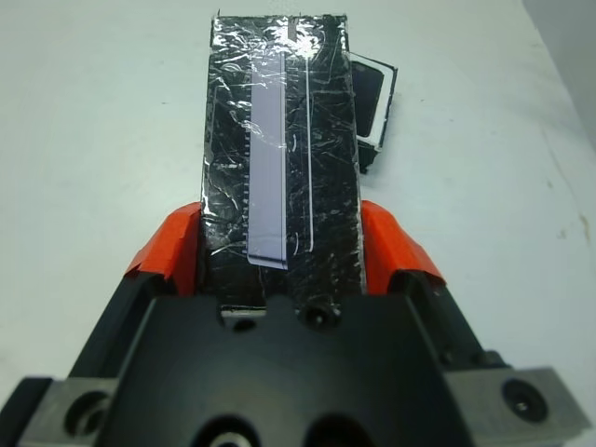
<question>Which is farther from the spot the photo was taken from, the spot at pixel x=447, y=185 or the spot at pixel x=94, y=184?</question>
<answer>The spot at pixel x=447, y=185.</answer>
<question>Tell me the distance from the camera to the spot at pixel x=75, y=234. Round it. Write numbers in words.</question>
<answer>Thirteen centimetres.</answer>
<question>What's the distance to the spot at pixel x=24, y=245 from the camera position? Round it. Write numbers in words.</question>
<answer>Thirteen centimetres.</answer>
